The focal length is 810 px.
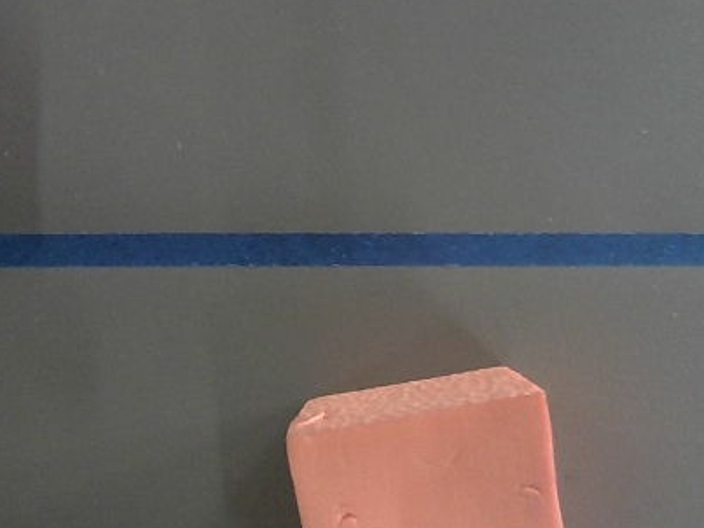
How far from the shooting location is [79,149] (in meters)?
0.246

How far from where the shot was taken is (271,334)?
241 mm

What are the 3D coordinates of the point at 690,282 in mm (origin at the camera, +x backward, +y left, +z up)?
(-237, -102, -6)

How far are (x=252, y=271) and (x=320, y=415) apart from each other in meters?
0.060

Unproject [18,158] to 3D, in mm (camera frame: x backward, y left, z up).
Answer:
(-246, 98, 31)

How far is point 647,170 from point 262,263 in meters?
0.119

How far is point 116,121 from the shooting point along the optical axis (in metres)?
0.245

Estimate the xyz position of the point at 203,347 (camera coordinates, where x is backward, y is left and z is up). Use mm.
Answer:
(-242, 43, -24)

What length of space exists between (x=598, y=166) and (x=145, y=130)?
0.136 meters

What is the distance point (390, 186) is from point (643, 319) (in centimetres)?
8.6

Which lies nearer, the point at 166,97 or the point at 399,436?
the point at 399,436

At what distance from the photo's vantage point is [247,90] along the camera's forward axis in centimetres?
24.4

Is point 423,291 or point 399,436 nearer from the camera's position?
point 399,436

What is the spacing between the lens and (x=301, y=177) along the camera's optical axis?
24.3cm

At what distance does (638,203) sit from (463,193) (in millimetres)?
53

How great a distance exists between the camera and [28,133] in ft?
0.808

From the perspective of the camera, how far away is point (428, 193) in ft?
0.791

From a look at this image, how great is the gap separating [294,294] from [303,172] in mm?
36

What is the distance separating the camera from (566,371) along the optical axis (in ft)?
0.779

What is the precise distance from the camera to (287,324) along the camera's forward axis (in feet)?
0.791
